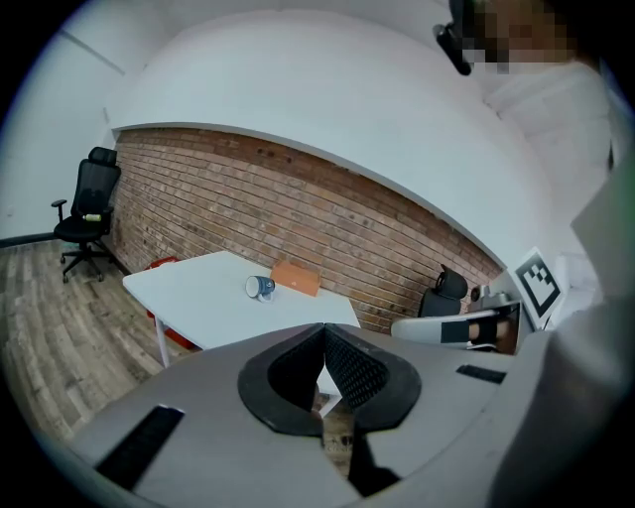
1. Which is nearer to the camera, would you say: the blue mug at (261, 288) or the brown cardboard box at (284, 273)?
The blue mug
